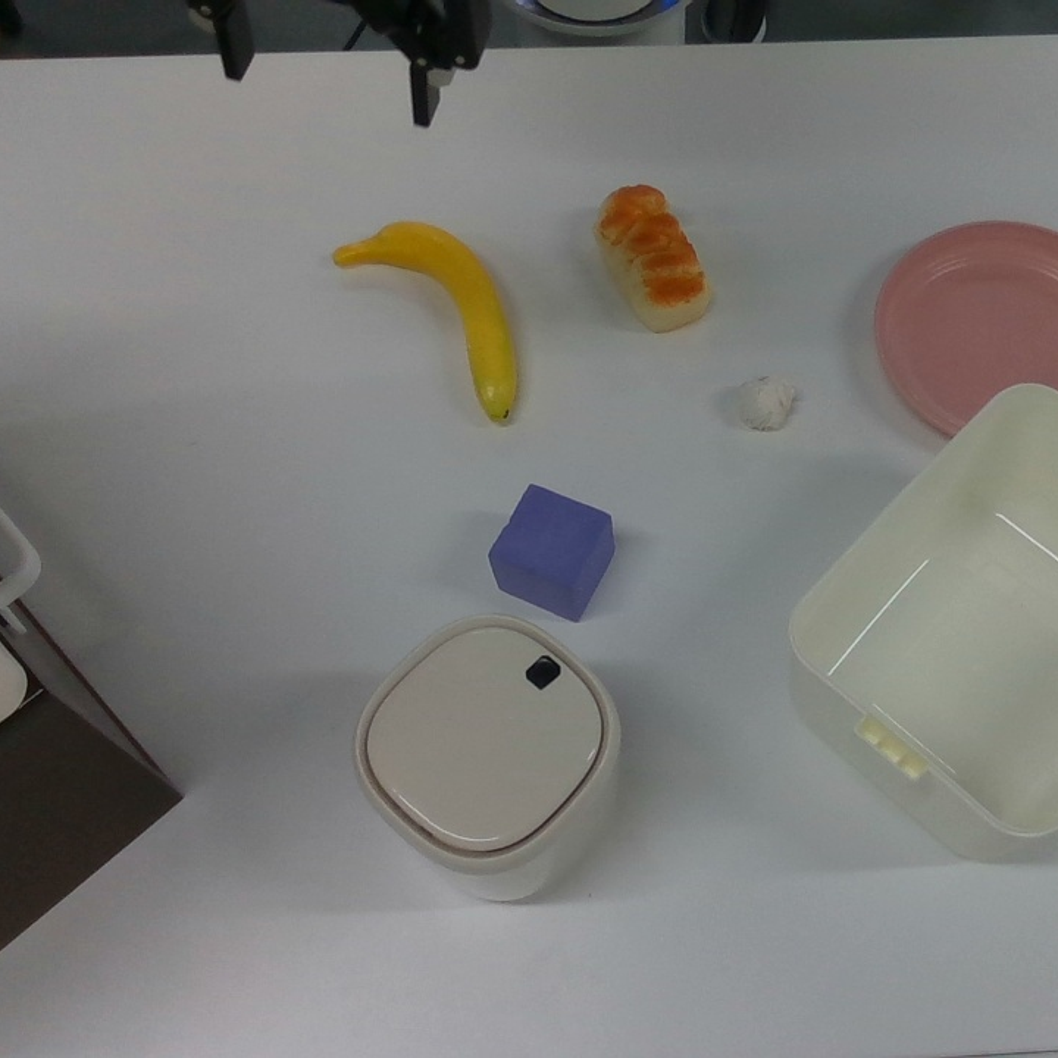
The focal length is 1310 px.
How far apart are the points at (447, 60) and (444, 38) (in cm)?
1.0
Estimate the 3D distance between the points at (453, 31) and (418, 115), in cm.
6.2
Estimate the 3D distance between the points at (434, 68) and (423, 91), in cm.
1.8
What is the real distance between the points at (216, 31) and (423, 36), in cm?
10.1
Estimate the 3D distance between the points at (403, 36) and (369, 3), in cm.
2.3
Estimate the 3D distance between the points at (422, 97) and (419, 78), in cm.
1.2
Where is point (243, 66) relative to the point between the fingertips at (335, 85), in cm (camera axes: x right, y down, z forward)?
-4.3, -0.7, -0.7
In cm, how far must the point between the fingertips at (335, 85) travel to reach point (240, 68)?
4.4
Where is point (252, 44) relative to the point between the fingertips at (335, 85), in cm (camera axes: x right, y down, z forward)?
-4.0, -1.9, -0.3
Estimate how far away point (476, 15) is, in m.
0.59
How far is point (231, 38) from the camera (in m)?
0.61
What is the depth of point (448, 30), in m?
0.58
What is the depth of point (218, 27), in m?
0.61
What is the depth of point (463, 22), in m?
0.57
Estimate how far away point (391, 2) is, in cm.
58.6
